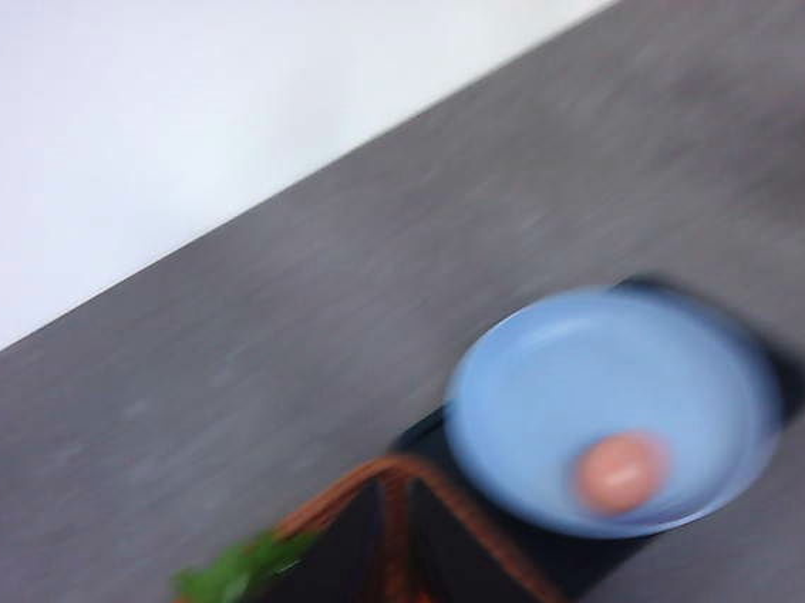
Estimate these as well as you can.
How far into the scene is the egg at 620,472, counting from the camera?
40.8 centimeters.
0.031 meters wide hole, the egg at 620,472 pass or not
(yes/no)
No.
